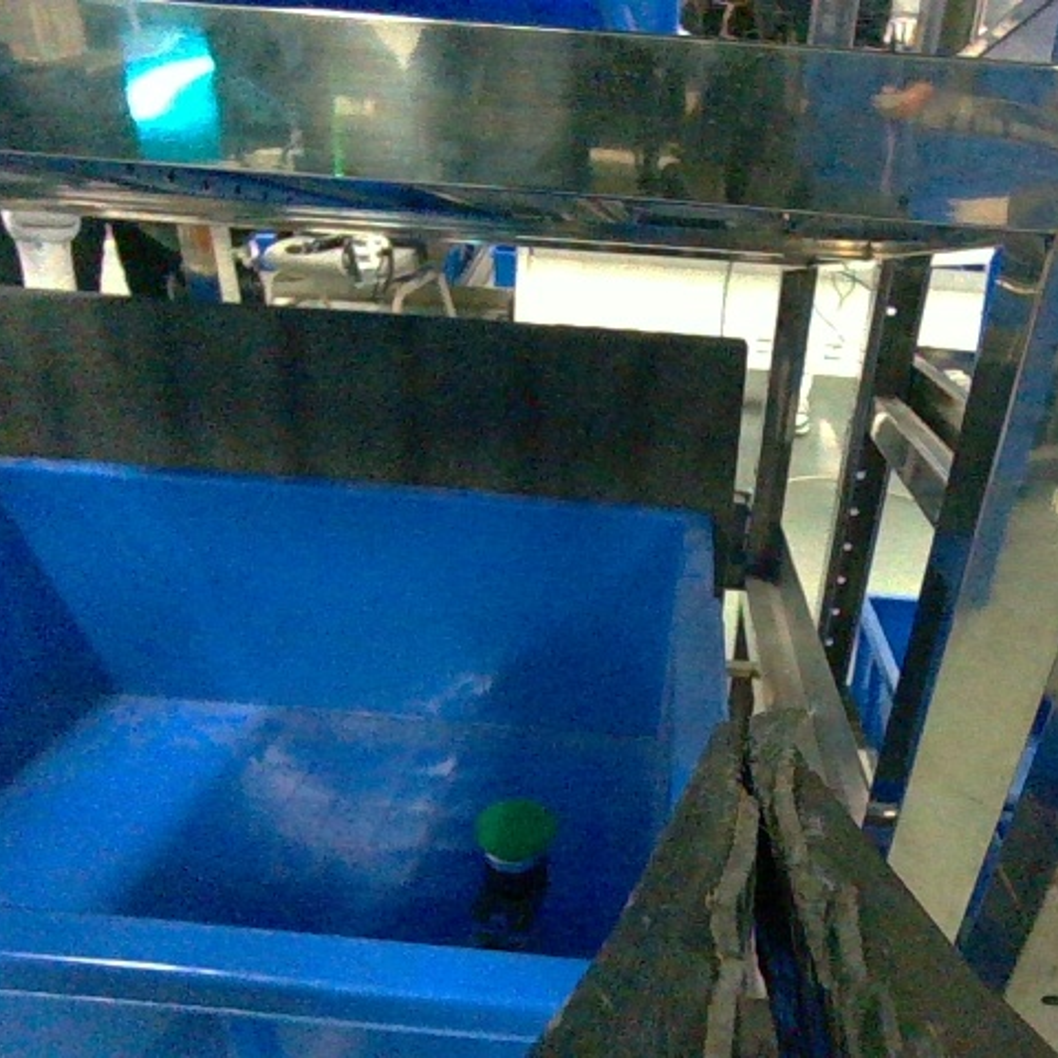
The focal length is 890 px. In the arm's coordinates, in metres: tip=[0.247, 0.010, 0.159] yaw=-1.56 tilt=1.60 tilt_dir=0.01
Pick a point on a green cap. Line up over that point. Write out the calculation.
Green cap: pixel (519, 827)
Going straight down, the gripper lands: below the picture
Error right in the picture ≈ -0.073 m
Error up in the picture ≈ 0.222 m
Picture right, in the arm's axes = (cos(yaw), sin(yaw)) = (cos(-1.56), sin(-1.56)) = (0.011, -1.000)
Picture up, in the arm's axes = (-sin(yaw), cos(yaw)) = (1.000, 0.011)
Move = error right × picture right + error up × picture up = -0.073 × (0.011, -1.000) + 0.222 × (1.000, 0.011) = (0.221, 0.075) m
Target = tip + move = (0.247, 0.010) + (0.221, 0.075) = (0.468, 0.085) m
Distance to move = √(0.221² + 0.075²) = 0.233 m
Lined up to begin with (within 0.02 m)? 0.233 ≥ 0.02, so no
